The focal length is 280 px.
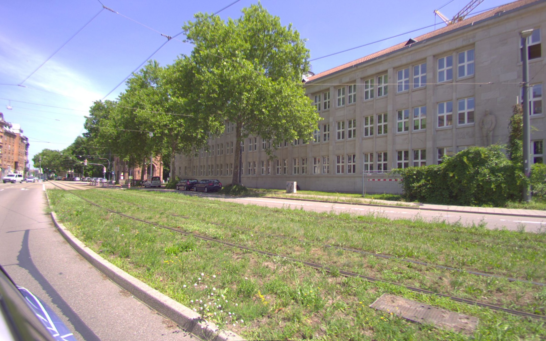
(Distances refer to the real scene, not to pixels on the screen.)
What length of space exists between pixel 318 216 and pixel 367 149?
18645 millimetres

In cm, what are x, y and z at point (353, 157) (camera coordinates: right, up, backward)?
(994, 144, -3350)

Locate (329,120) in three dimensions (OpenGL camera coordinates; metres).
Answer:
(6.56, 5.13, -30.50)

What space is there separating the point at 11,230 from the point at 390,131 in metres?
25.3

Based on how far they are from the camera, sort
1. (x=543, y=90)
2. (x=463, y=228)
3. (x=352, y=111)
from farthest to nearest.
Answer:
(x=352, y=111), (x=543, y=90), (x=463, y=228)

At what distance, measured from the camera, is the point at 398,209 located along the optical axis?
47.5 ft

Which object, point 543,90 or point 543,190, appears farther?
point 543,90

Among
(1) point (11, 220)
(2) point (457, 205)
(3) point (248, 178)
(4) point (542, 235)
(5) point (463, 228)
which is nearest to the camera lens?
(4) point (542, 235)

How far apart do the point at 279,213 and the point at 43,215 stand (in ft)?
28.5

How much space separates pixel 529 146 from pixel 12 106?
5001cm

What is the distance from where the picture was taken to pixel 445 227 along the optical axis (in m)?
8.54

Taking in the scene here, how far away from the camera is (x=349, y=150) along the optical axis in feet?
94.4

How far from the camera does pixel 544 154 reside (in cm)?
1747

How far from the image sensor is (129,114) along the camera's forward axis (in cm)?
3619

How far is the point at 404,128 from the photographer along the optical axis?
24627mm

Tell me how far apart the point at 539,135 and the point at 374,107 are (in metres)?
11.9

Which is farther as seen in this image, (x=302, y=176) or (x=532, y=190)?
(x=302, y=176)

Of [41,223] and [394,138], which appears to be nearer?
[41,223]

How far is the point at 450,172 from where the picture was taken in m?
16.4

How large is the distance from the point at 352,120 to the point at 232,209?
67.5ft

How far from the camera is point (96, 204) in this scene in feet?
43.9

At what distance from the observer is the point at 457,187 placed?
16.0 m

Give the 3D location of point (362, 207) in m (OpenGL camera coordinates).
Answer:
(5.08, -1.99, -15.33)
